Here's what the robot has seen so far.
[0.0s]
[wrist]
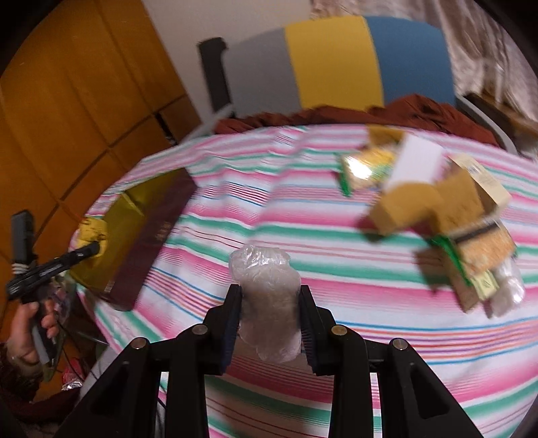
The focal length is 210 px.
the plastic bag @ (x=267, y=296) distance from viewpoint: 11 centimeters
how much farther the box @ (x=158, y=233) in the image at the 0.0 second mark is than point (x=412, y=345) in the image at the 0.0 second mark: 17 centimeters
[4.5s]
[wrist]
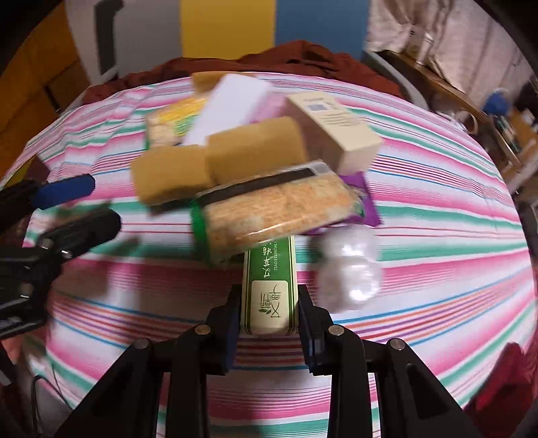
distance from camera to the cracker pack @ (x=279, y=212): 11 centimeters
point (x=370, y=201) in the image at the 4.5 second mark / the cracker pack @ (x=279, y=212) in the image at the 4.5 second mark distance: 9 centimeters
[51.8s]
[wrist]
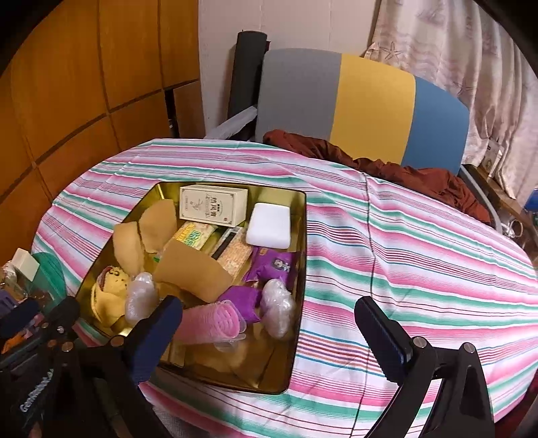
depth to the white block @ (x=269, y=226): 28 centimeters
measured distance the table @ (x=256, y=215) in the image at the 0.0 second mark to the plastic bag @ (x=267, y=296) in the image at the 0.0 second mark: 19 centimeters
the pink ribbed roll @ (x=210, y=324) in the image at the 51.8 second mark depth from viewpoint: 16 centimeters
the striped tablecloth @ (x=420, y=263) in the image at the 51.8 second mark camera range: 28 centimeters
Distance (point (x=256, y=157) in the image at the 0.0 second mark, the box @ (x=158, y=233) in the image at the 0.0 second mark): 22 centimeters
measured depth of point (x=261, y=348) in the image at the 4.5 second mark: 12 centimeters
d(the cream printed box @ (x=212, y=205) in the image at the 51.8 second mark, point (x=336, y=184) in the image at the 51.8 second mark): 26 centimeters
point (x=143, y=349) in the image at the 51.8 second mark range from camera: 6 centimeters
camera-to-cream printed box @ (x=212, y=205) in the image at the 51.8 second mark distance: 29 centimeters
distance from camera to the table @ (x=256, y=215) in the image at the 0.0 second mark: 29 centimeters
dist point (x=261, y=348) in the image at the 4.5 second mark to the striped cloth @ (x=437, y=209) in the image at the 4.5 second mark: 24 centimeters
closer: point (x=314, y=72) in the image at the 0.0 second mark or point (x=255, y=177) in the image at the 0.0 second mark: point (x=255, y=177) in the image at the 0.0 second mark
